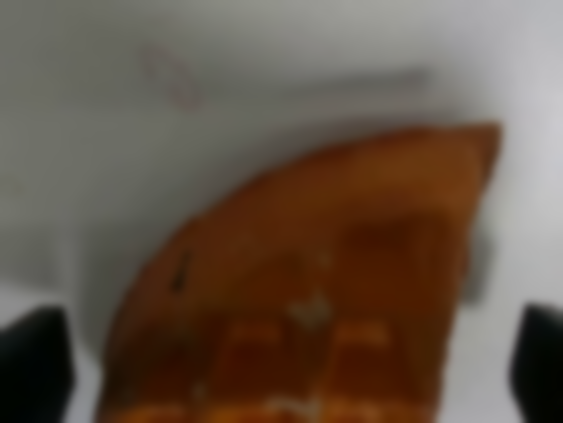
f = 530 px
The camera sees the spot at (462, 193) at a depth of 9.4 cm.
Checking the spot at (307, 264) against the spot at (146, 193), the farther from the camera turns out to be the spot at (146, 193).
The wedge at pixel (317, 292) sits 9.8 cm from the camera.
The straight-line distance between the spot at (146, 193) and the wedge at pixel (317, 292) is 5.2 cm.
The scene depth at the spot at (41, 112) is 12.0 cm.
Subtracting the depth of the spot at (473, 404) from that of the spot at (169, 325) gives -4.9 cm.
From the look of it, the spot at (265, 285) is 9.9 cm from the camera.
